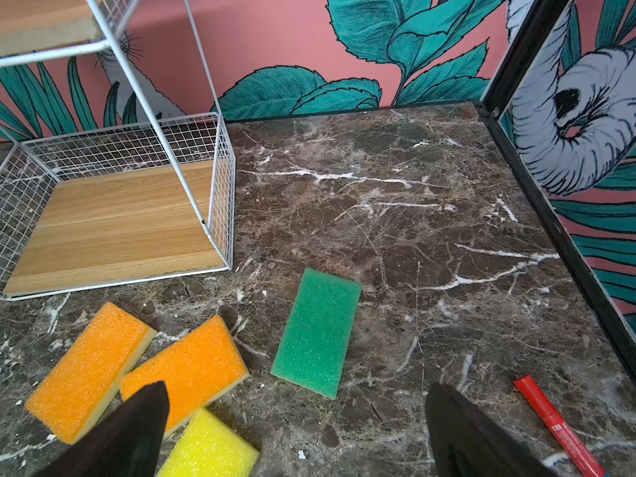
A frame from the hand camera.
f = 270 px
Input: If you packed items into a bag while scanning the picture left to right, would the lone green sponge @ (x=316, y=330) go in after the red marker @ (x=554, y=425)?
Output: no
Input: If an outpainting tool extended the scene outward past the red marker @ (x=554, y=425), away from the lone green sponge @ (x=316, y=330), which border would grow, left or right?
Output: right
